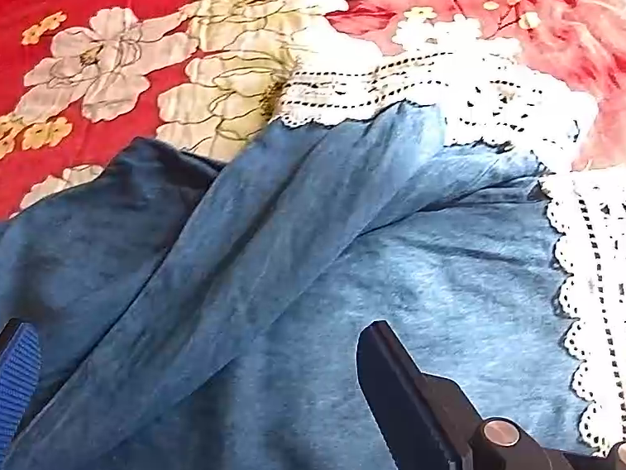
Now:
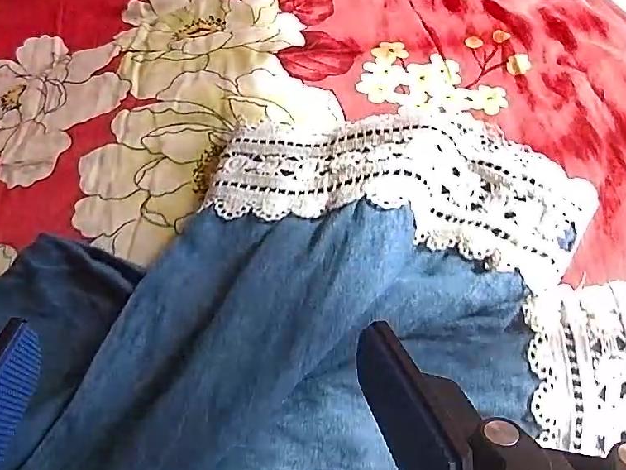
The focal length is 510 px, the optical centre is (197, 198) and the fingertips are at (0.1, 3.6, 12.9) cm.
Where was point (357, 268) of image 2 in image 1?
[404, 143]
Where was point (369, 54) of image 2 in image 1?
[402, 15]
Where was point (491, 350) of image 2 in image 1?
[517, 211]
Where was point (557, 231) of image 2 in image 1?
[564, 127]
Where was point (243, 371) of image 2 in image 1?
[316, 220]
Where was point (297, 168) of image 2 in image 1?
[348, 90]
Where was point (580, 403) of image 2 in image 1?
[597, 252]
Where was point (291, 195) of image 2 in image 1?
[345, 108]
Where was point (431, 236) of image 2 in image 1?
[460, 136]
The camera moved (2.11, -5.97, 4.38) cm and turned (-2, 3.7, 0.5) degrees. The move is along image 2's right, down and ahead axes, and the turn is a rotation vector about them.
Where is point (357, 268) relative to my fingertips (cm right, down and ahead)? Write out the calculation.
In image 1: (404, 143)
Lens distortion: large, but it has little effect on this depth
Corrected for the turn = (404, 143) rotated by (2, -3.7, -0.5) degrees = (367, 125)
Disparity in y = 125 - 268 = -143 px
Pixels from centre = 125 - 198 = -73 px
Depth = (focal length * move down - pixels from centre * move ahead) / disparity = (510 * (-5.97) - (-73) * 4.38) / (-143) = (-3044.7 - (-319.74)) / (-143) = -2724.96 / (-143) = 19.1 cm
Right of the camera ≈ 6.2 cm
Down from the camera ≈ 2.7 cm
From the fingertips = (right, down, depth) - fingertips = (6.2, 2.7, 19.1) - (0.1, 3.6, 12.9) = (6.1, -0.9, 6.2) cm
Between the fingers? no
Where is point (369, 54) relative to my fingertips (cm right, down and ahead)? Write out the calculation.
In image 1: (402, 15)
Lens distortion: too large to triangulate
Estimated depth ≈ 31.6 cm
Right of the camera ≈ 11.5 cm
Down from the camera ≈ -9.6 cm
From the fingertips = (right, down, depth) - fingertips = (11.5, -9.6, 31.6) - (0.1, 3.6, 12.9) = (11.4, -13.2, 18.7) cm
Between the fingers? no
